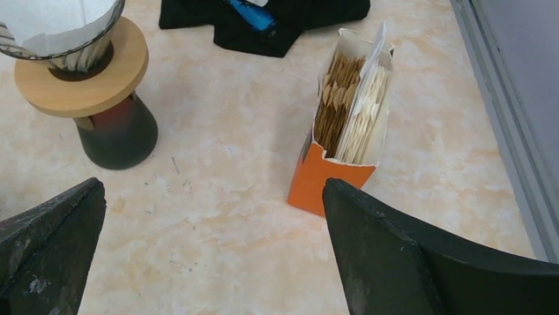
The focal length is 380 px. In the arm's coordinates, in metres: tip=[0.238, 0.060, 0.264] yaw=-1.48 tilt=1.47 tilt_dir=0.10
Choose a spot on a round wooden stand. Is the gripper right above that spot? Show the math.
Round wooden stand: pixel (97, 101)
Spot straight below the gripper: (233, 308)
Offset right in the image ≈ -0.108 m
Offset up in the image ≈ 0.135 m
Image right, in the arm's axes = (cos(yaw), sin(yaw)) = (cos(-1.48), sin(-1.48)) = (0.091, -0.996)
Image up, in the arm's axes = (-sin(yaw), cos(yaw)) = (0.996, 0.091)
Move = offset right × image right + offset up × image up = -0.108 × (0.091, -0.996) + 0.135 × (0.996, 0.091) = (0.125, 0.120) m
New position = tip + move = (0.238, 0.060) + (0.125, 0.120) = (0.363, 0.180) m
Length of the move = √(0.125² + 0.120²) = 0.173 m
Lined up (within 0.02 m)? 0.173 ≥ 0.02, so no
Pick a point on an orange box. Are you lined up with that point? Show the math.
Orange box: pixel (317, 168)
Spot straight below the gripper: (233, 308)
Offset right in the image ≈ 0.076 m
Offset up in the image ≈ 0.091 m
Image right, in the arm's axes = (cos(yaw), sin(yaw)) = (cos(-1.48), sin(-1.48)) = (0.091, -0.996)
Image up, in the arm's axes = (-sin(yaw), cos(yaw)) = (0.996, 0.091)
Move = offset right × image right + offset up × image up = 0.076 × (0.091, -0.996) + 0.091 × (0.996, 0.091) = (0.098, -0.067) m
New position = tip + move = (0.238, 0.060) + (0.098, -0.067) = (0.336, -0.007) m
Length of the move = √(0.098² + (-0.067)²) = 0.119 m
Lined up (within 0.02 m)? 0.119 ≥ 0.02, so no
